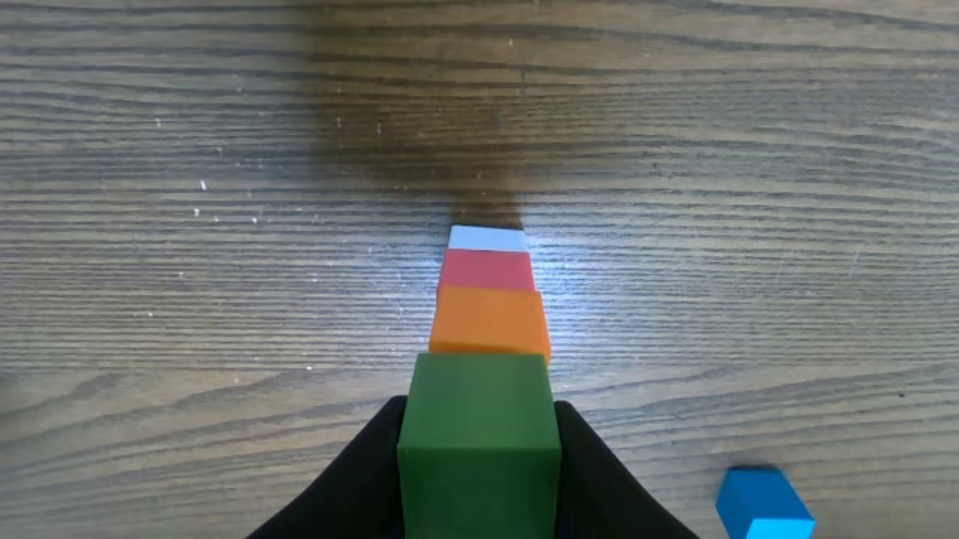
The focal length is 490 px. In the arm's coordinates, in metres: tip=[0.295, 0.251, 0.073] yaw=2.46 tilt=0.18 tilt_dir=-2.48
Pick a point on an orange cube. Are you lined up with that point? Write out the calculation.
Orange cube: pixel (490, 321)
Spot straight below the gripper: (482, 419)
Error right in the image ~ 0.002 m
Error up in the image ~ 0.008 m
Image right, in the arm's axes = (cos(yaw), sin(yaw)) = (cos(2.46), sin(2.46)) = (-0.777, 0.630)
Image up, in the arm's axes = (-sin(yaw), cos(yaw)) = (-0.630, -0.777)
Move = error right * image right + error up * image up = 0.002 * (-0.777, 0.630) + 0.008 * (-0.630, -0.777) = (-0.007, -0.005) m
Target = tip + move = (0.295, 0.251) + (-0.007, -0.005) = (0.288, 0.246) m
Length of the move = sqrt((-0.007)**2 + (-0.005)**2) = 0.009 m
Lined up (within 0.02 m)? 0.009 < 0.02, so yes
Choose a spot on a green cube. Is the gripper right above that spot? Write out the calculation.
Green cube: pixel (477, 449)
Spot straight below the gripper: (482, 419)
Error right in the image ~ -0.001 m
Error up in the image ~ 0.007 m (measured parallel to the ground, though from here the point appears below the landing spot)
Image right, in the arm's axes = (cos(yaw), sin(yaw)) = (cos(2.46), sin(2.46)) = (-0.777, 0.630)
Image up, in the arm's axes = (-sin(yaw), cos(yaw)) = (-0.630, -0.777)
Move = error right * image right + error up * image up = -0.001 * (-0.777, 0.630) + 0.007 * (-0.630, -0.777) = (-0.004, -0.006) m
Target = tip + move = (0.295, 0.251) + (-0.004, -0.006) = (0.291, 0.245) m
Length of the move = sqrt((-0.004)**2 + (-0.006)**2) = 0.007 m
Lined up (within 0.02 m)? 0.007 < 0.02, so yes
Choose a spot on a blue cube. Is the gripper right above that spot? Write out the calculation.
Blue cube: pixel (764, 514)
Spot straight below the gripper: (482, 419)
Error right in the image ~ 0.113 m
Error up in the image ~ -0.112 m
Image right, in the arm's axes = (cos(yaw), sin(yaw)) = (cos(2.46), sin(2.46)) = (-0.777, 0.630)
Image up, in the arm's axes = (-sin(yaw), cos(yaw)) = (-0.630, -0.777)
Move = error right * image right + error up * image up = 0.113 * (-0.777, 0.630) + (-0.112) * (-0.630, -0.777) = (-0.017, 0.158) m
Target = tip + move = (0.295, 0.251) + (-0.017, 0.158) = (0.278, 0.409) m
Length of the move = sqrt((-0.017)**2 + 0.158**2) = 0.159 m
Lined up (within 0.02 m)? 0.159 >= 0.02, so no
